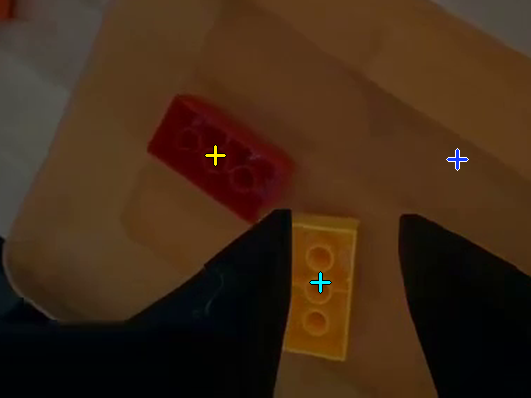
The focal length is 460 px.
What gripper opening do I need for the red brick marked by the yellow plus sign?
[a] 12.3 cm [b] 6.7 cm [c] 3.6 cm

[c]

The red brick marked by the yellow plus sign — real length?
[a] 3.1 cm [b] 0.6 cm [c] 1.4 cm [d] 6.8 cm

[d]

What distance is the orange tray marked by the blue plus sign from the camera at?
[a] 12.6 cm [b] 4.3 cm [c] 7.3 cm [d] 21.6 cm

[d]

